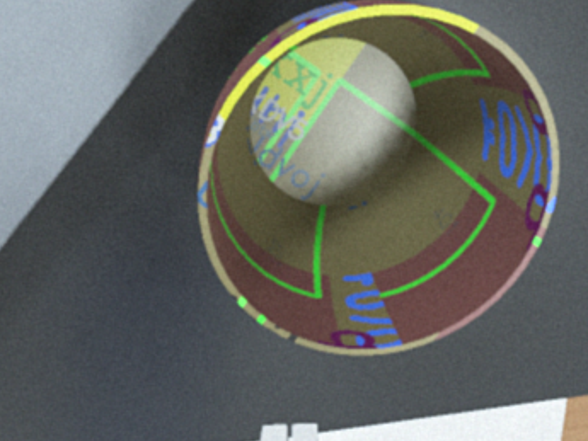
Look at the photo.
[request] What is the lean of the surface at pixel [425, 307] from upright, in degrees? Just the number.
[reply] 3
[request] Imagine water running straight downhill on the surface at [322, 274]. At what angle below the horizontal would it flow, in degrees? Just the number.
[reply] 78
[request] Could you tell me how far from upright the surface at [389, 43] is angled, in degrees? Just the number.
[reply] 23
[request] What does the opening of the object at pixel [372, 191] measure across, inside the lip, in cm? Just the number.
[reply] 6
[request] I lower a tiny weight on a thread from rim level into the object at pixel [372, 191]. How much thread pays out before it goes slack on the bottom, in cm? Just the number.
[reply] 5
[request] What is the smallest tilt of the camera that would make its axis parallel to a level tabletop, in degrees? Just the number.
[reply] 67
